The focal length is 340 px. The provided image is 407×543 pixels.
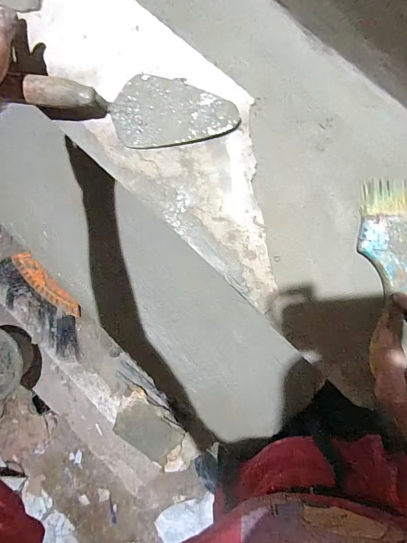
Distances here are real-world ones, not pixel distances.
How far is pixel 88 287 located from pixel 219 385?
1.115ft

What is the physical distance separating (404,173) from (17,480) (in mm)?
1966

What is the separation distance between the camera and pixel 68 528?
60.90 inches

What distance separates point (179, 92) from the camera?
16.11 inches

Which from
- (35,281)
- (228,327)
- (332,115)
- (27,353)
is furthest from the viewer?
(27,353)

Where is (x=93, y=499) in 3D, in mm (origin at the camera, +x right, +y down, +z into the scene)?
(-494, 1023, 1523)

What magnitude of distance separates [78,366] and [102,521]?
1.000 metres

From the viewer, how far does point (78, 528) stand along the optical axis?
5.048 feet

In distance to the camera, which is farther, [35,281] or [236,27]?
[35,281]

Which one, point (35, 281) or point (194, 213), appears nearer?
point (194, 213)

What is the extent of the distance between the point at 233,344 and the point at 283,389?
0.126 metres

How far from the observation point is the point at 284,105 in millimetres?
398

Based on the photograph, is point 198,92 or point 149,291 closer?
point 198,92

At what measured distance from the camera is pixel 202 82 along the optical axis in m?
0.405

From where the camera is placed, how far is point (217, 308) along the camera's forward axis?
67.9 centimetres

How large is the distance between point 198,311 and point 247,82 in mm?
420

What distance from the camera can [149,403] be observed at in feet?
2.994

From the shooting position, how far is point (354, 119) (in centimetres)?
38.4

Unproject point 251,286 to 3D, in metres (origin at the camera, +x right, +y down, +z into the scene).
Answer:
(0.057, 0.018, 0.401)

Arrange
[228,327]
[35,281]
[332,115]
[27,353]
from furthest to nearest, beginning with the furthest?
[27,353], [35,281], [228,327], [332,115]

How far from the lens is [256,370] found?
2.192ft

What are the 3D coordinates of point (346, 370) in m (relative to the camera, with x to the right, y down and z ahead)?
(0.162, 0.112, 0.385)

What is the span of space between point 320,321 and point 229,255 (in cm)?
12.9
